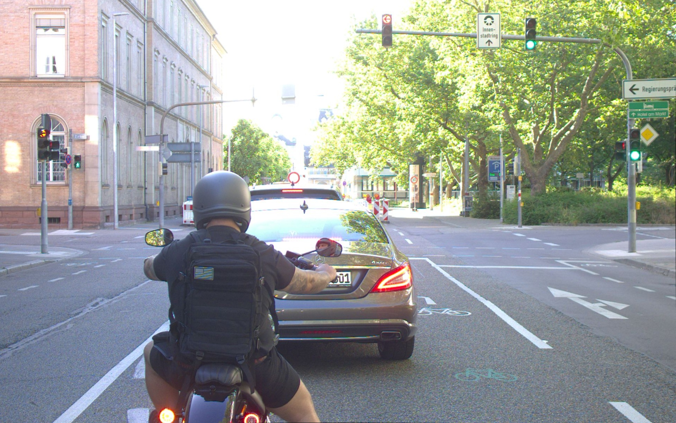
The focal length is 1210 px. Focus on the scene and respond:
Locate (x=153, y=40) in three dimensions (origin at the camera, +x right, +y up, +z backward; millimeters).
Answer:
(-8947, 8135, -59129)

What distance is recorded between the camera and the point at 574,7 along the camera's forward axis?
49561 millimetres

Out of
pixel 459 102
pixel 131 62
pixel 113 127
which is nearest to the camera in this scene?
pixel 113 127

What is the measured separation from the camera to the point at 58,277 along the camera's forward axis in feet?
72.6

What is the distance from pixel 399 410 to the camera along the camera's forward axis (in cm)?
848

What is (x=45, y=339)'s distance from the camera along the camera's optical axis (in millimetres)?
12877

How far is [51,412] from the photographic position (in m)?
8.56

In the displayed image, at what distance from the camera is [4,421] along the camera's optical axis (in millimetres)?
8152

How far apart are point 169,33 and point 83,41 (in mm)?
15023

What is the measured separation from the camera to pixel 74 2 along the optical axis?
48.3m

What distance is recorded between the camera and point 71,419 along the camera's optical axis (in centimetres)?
818

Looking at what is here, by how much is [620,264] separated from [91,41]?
28241mm

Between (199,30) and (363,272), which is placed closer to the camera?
(363,272)

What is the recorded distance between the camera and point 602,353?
37.9ft

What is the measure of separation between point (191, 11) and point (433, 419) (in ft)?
219

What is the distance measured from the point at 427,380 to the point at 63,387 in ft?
9.55

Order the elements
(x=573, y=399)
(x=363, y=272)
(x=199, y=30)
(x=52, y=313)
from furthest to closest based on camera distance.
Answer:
(x=199, y=30) → (x=52, y=313) → (x=363, y=272) → (x=573, y=399)

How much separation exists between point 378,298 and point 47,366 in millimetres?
3144

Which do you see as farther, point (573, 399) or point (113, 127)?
point (113, 127)

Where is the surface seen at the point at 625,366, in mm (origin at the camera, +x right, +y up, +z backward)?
(2567, -1402, -10680)

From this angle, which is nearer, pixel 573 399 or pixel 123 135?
pixel 573 399

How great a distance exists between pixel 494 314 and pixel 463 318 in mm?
642

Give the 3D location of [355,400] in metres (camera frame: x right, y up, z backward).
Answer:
(0.15, -1.41, -8.89)
